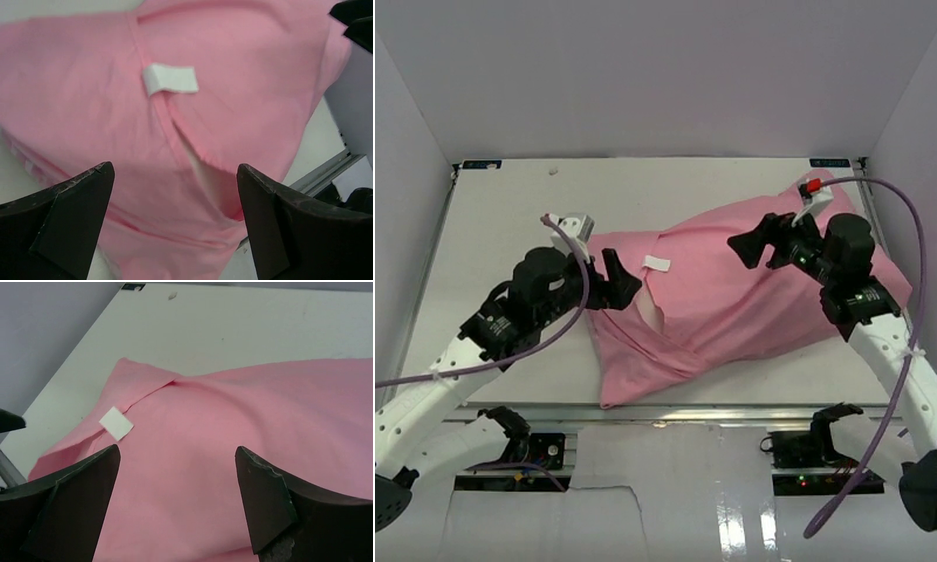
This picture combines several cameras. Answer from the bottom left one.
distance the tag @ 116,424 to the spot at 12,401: 62.4 centimeters
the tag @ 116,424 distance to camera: 30.1 centimeters
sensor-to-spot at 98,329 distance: 75.8 centimeters
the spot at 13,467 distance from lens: 61.7 centimeters
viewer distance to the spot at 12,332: 65.7 centimeters
